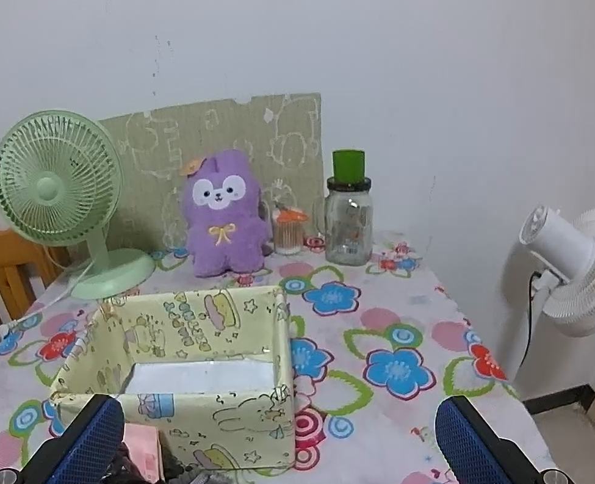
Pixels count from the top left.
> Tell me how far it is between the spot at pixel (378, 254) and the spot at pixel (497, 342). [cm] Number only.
52.1
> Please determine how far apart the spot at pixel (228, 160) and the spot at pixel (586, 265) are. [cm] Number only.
71.2
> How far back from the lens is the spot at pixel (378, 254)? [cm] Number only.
65.7
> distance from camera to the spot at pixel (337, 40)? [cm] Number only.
61.1
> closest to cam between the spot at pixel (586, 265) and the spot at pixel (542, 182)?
spot at pixel (586, 265)
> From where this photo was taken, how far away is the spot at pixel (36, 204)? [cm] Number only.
44.6
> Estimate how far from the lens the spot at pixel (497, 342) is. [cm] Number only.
89.0
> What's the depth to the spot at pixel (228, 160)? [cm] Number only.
65.1
